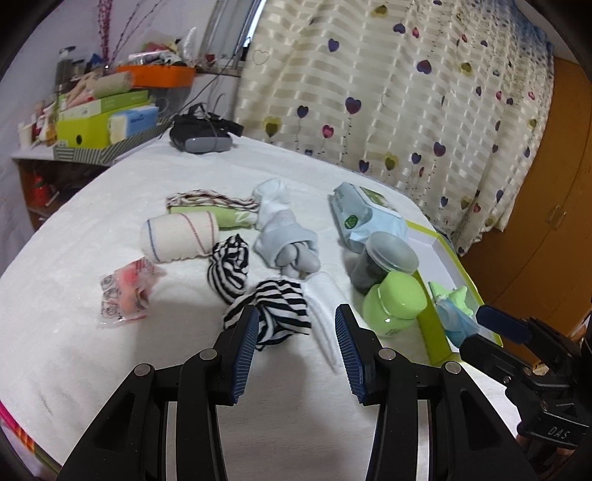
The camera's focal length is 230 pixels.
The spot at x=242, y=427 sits 122 millimetres from the camera.
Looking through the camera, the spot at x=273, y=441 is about 119 millimetres away.
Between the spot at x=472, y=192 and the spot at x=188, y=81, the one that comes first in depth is the spot at x=188, y=81.
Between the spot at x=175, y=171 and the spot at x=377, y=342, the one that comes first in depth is the spot at x=377, y=342.
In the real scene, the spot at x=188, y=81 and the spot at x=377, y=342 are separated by 918 millimetres, point to point.
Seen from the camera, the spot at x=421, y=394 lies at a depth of 62 millimetres.
